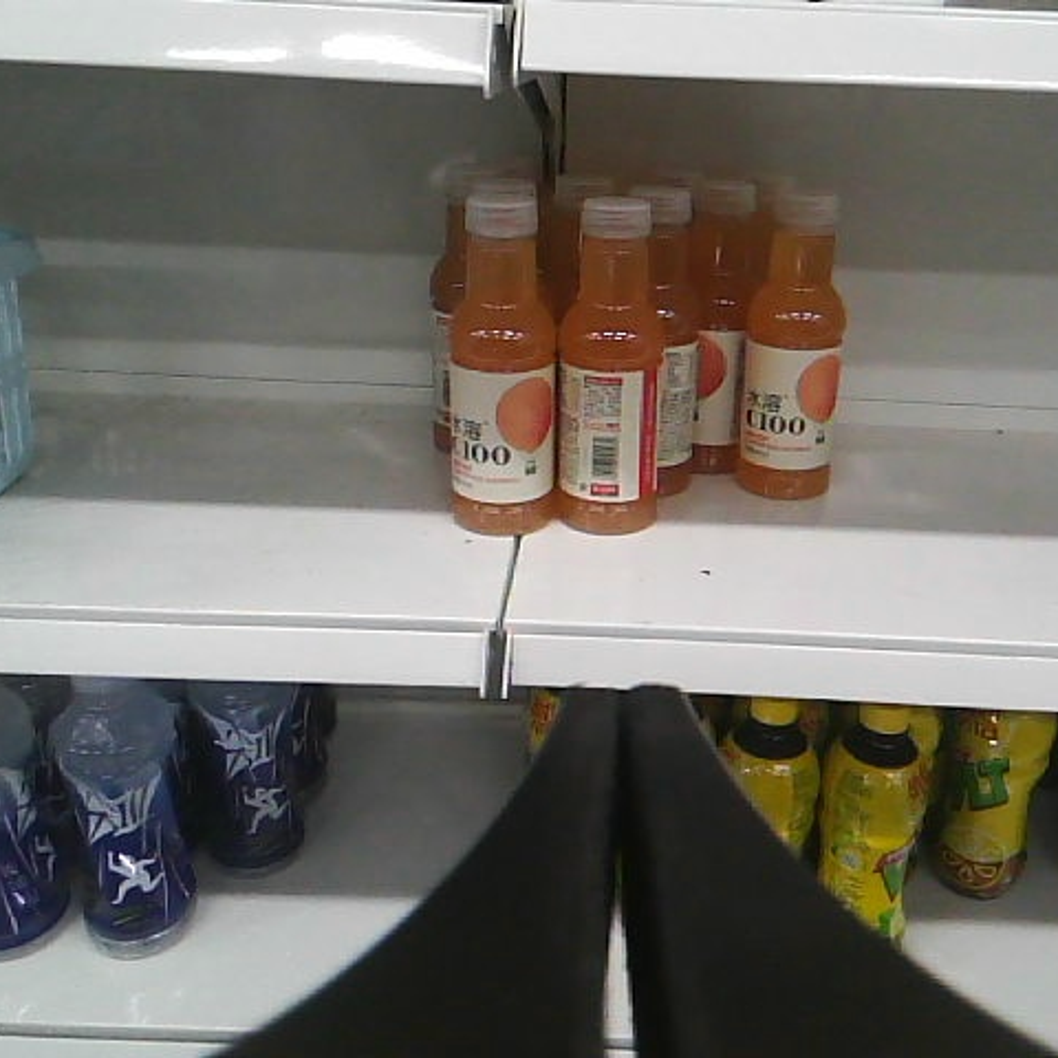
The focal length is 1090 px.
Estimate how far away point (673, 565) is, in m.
0.641
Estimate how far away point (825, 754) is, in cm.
70.9
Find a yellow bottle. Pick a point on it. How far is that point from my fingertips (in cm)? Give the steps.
Where the fingertips would meet: pixel (615, 767), depth ≈ 12.0 cm
Yellow bottle: pixel (873, 799), depth ≈ 68.2 cm
Forward = object depth - fingertip depth = 68.2 - 12.0 = 56.2 cm
Right of the fingertips ≈ 16.2 cm
Down from the fingertips ≈ 15.9 cm
Total distance = √(forward² + right² + down²) = √(56.2² + 16.2² + 15.9²) = 60.6 cm
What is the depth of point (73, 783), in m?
0.684
